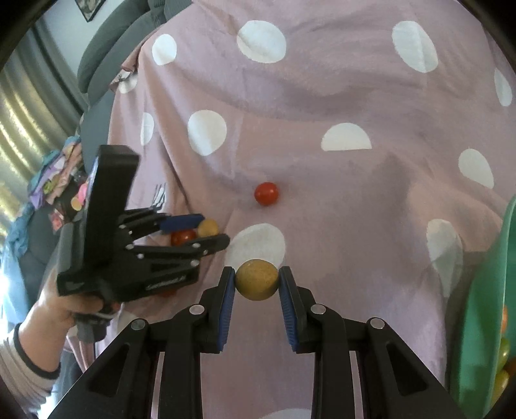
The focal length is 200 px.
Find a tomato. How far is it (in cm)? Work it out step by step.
Position in the image: (266, 192)
Opposite edges: (255, 198), (277, 189)
Size in pixels = √((277 - 255)² + (198 - 189)²) = 24 px
Physical size ≈ 2.9 cm
Depth = focal length · physical size / size in pixels = 200 · 2.9 / 24 = 24.2 cm
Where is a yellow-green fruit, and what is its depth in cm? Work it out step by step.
Position in the image: (257, 281)
Opposite edges: (235, 279), (278, 279)
Size in pixels = 278 - 235 = 43 px
Physical size ≈ 2.5 cm
Depth = focal length · physical size / size in pixels = 200 · 2.5 / 43 = 11.6 cm
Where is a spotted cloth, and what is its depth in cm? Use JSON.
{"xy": [377, 112], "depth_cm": 19.4}
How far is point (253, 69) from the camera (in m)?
0.210
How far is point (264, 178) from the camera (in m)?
0.243
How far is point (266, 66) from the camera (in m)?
0.202
